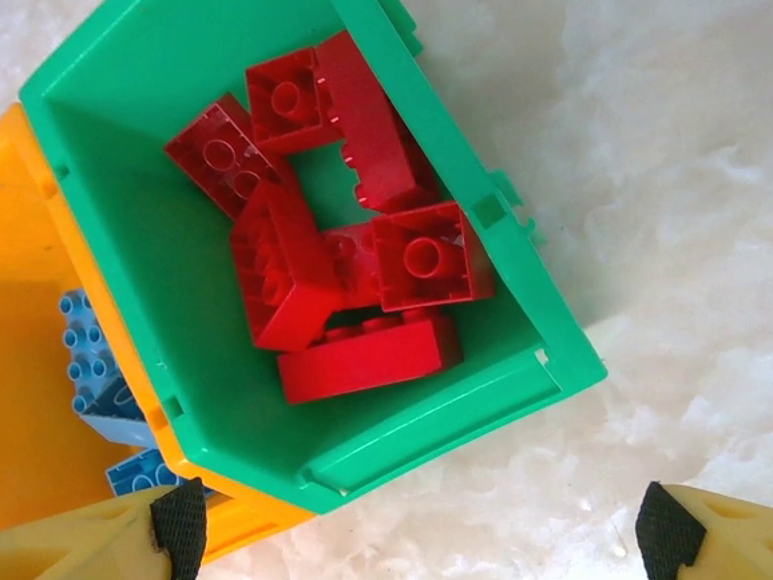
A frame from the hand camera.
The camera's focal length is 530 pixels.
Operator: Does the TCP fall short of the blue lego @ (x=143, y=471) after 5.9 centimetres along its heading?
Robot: yes
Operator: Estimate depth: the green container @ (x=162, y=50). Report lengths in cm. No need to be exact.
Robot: 18 centimetres
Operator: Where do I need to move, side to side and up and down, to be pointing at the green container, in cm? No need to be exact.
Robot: 9 centimetres to the left and 8 centimetres up
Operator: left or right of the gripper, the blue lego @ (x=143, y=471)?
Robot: left
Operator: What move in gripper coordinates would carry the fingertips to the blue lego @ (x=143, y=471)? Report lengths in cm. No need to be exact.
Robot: 13 centimetres to the left, 10 centimetres down and 12 centimetres forward
